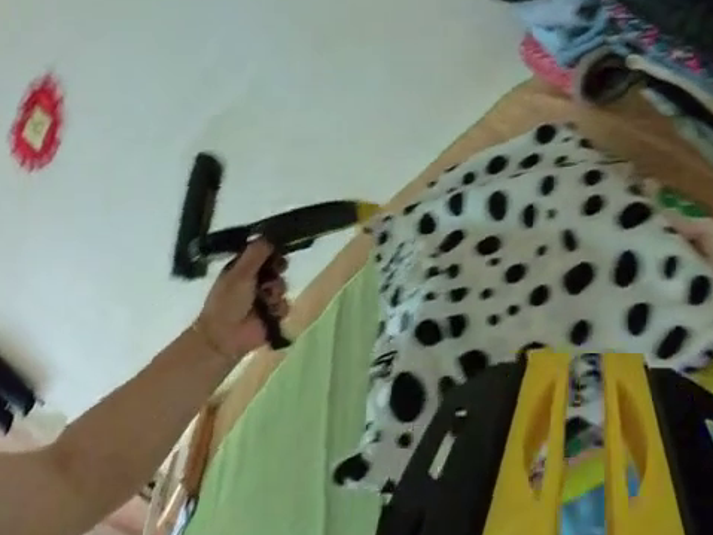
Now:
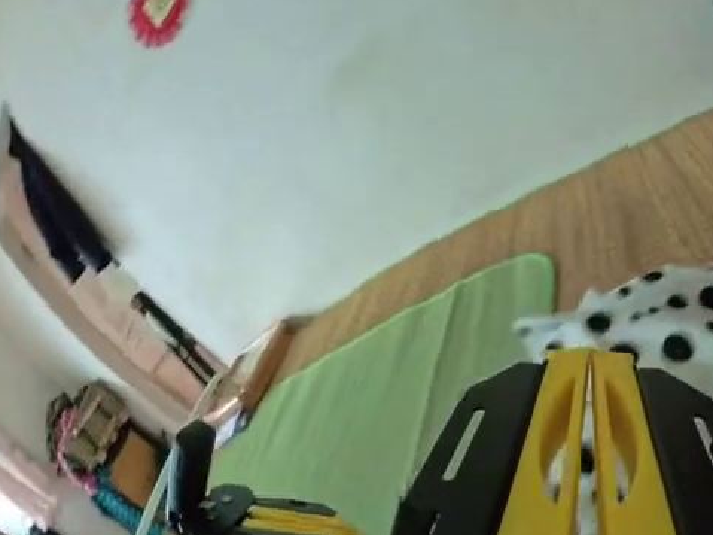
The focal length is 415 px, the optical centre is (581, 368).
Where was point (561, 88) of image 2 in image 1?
[393, 106]
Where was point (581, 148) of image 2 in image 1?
[422, 151]
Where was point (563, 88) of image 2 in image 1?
[394, 106]
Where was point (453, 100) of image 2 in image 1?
[308, 142]
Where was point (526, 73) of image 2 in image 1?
[361, 102]
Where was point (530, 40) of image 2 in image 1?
[358, 75]
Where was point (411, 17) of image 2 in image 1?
[260, 82]
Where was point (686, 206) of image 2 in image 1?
hidden
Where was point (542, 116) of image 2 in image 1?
[383, 134]
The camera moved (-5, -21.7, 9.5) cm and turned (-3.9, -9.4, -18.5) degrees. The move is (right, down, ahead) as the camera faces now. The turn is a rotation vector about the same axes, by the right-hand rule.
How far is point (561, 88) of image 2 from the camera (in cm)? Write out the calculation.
Match in image 1: (393, 106)
Lens distortion: too large to triangulate
Depth ~ 76.2 cm
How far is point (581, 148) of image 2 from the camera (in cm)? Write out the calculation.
Match in image 1: (422, 151)
Lens distortion: too large to triangulate
Depth ~ 86.8 cm
